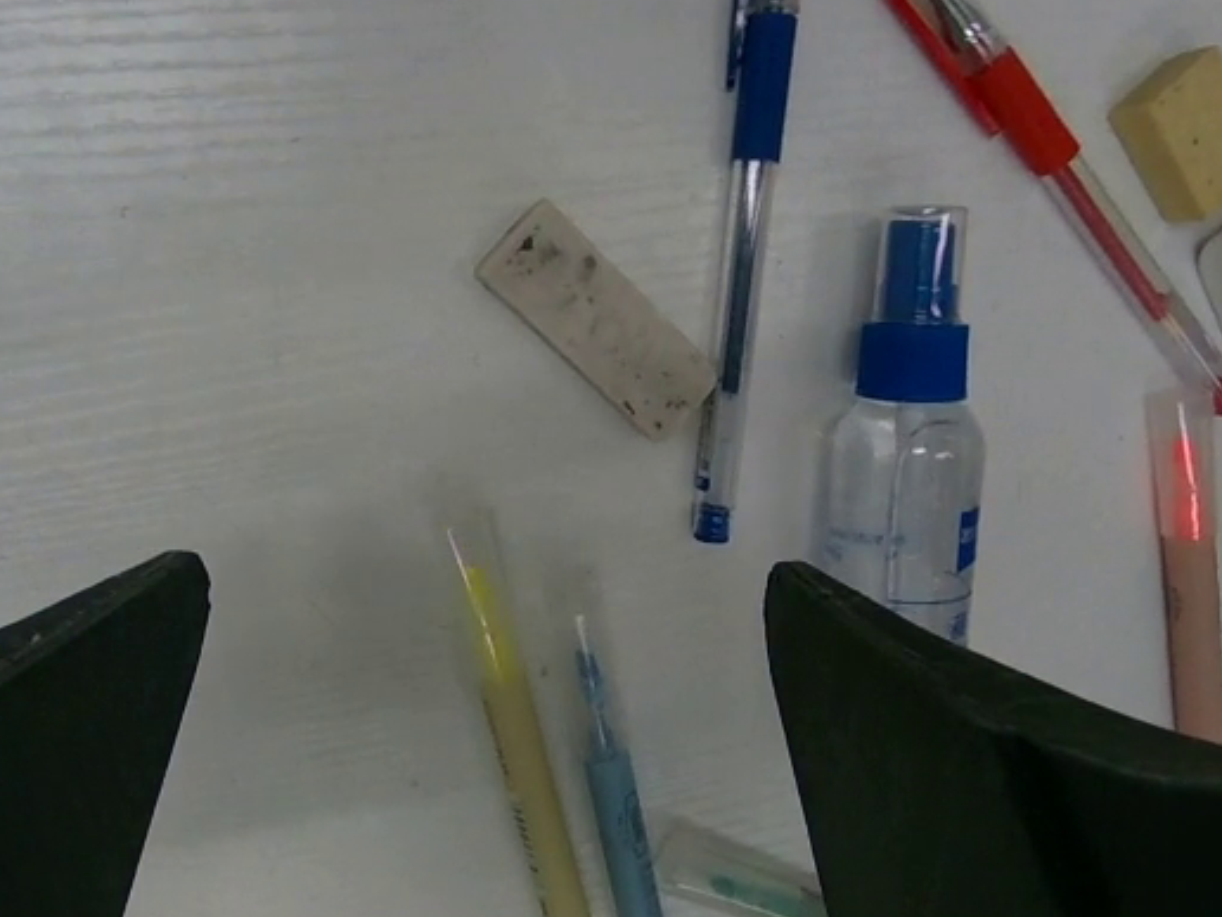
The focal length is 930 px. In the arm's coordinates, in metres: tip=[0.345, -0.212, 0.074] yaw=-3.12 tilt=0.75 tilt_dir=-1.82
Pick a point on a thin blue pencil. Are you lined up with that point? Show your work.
Thin blue pencil: at (624, 882)
Where the gripper would land if lowered straight down: (428, 507)
Error right in the image ≈ 0.048 m
Error up in the image ≈ -0.097 m
Image right, in the arm's axes = (cos(yaw), sin(yaw)) = (cos(-3.12), sin(-3.12)) = (-1.000, -0.022)
Image up, in the arm's axes = (-sin(yaw), cos(yaw)) = (0.022, -1.000)
Move = error right × image right + error up × image up = 0.048 × (-1.000, -0.022) + (-0.097) × (0.022, -1.000) = (-0.050, 0.096) m
Goal = tip + move = (0.345, -0.212) + (-0.050, 0.096) = (0.295, -0.116) m
Length of the move = √((-0.050)² + 0.096²) = 0.108 m
Lined up (within 0.02 m)? 0.108 ≥ 0.02, so no
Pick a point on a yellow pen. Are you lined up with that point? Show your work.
Yellow pen: at (524, 773)
Where the gripper would land if lowered straight down: (428, 507)
Error right in the image ≈ 0.023 m
Error up in the image ≈ -0.066 m
Image right, in the arm's axes = (cos(yaw), sin(yaw)) = (cos(-3.12), sin(-3.12)) = (-1.000, -0.022)
Image up, in the arm's axes = (-sin(yaw), cos(yaw)) = (0.022, -1.000)
Move = error right × image right + error up × image up = 0.023 × (-1.000, -0.022) + (-0.066) × (0.022, -1.000) = (-0.024, 0.065) m
Goal = tip + move = (0.345, -0.212) + (-0.024, 0.065) = (0.321, -0.147) m
Length of the move = √((-0.024)² + 0.065²) = 0.069 m
Lined up (within 0.02 m)? 0.069 ≥ 0.02, so no
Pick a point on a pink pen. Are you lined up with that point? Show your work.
Pink pen: at (1187, 574)
Where the gripper would land if lowered straight down: (428, 507)
Error right in the image ≈ 0.199 m
Error up in the image ≈ -0.025 m
Image right, in the arm's axes = (cos(yaw), sin(yaw)) = (cos(-3.12), sin(-3.12)) = (-1.000, -0.022)
Image up, in the arm's axes = (-sin(yaw), cos(yaw)) = (0.022, -1.000)
Move = error right × image right + error up × image up = 0.199 × (-1.000, -0.022) + (-0.025) × (0.022, -1.000) = (-0.200, 0.021) m
Goal = tip + move = (0.345, -0.212) + (-0.200, 0.021) = (0.145, -0.191) m
Length of the move = √((-0.200)² + 0.021²) = 0.201 m
Lined up (within 0.02 m)? 0.201 ≥ 0.02, so no
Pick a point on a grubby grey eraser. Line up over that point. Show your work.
Grubby grey eraser: at (595, 318)
Where the gripper would land if lowered straight down: (428, 507)
Error right in the image ≈ 0.034 m
Error up in the image ≈ 0.040 m
Image right, in the arm's axes = (cos(yaw), sin(yaw)) = (cos(-3.12), sin(-3.12)) = (-1.000, -0.022)
Image up, in the arm's axes = (-sin(yaw), cos(yaw)) = (0.022, -1.000)
Move = error right × image right + error up × image up = 0.034 × (-1.000, -0.022) + 0.040 × (0.022, -1.000) = (-0.033, -0.041) m
Goal = tip + move = (0.345, -0.212) + (-0.033, -0.041) = (0.312, -0.253) m
Length of the move = √((-0.033)² + (-0.041)²) = 0.053 m
Lined up already (within 0.02 m)? 0.053 ≥ 0.02, so no
